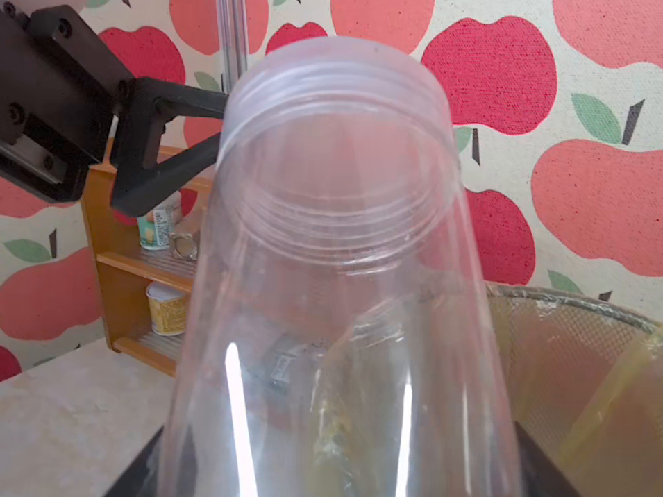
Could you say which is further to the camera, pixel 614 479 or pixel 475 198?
pixel 475 198

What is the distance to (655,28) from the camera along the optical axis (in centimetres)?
44.5

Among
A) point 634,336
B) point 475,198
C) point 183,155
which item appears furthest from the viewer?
point 475,198

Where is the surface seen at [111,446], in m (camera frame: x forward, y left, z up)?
(0.613, 0.273, -0.224)

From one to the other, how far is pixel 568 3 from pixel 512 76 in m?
0.09

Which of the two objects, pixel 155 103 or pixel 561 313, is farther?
pixel 561 313

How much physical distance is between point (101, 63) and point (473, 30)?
512mm

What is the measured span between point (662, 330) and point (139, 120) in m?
0.34

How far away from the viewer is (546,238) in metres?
0.58

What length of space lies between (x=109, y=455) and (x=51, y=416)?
4.92 inches

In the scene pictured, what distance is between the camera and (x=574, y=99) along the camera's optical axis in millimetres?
514

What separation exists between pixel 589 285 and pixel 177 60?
74.4 centimetres

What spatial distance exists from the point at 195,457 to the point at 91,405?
69.1 centimetres

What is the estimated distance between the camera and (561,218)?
56.2 cm

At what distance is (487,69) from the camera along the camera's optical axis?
57.1 centimetres

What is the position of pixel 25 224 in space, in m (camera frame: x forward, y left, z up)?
(0.731, 0.479, 0.039)

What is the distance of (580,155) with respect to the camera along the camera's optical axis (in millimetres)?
528

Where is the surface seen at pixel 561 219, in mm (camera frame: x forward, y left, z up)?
(562, -279, 35)

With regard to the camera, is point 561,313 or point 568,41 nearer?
point 561,313

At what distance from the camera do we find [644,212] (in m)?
0.50

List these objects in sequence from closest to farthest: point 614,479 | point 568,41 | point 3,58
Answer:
point 3,58, point 614,479, point 568,41

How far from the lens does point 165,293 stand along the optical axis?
75.9cm

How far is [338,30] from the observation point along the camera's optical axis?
713 mm
